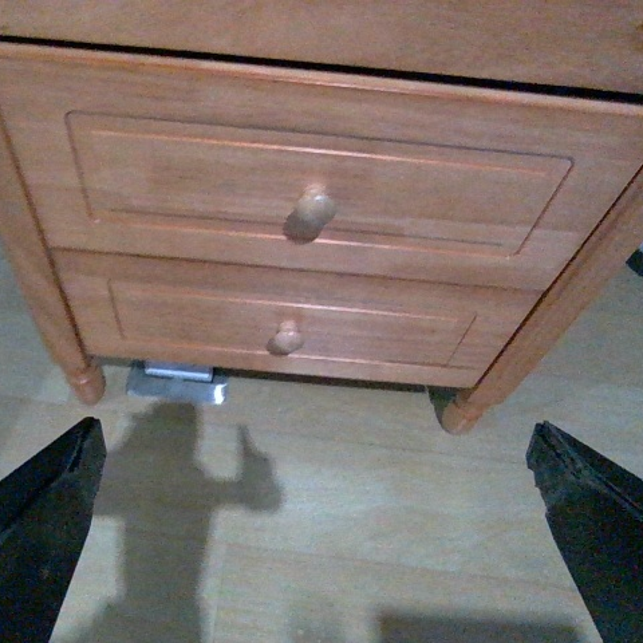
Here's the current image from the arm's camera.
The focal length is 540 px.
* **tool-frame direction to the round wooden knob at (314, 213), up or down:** down
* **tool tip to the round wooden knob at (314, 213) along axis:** 0.23 metres
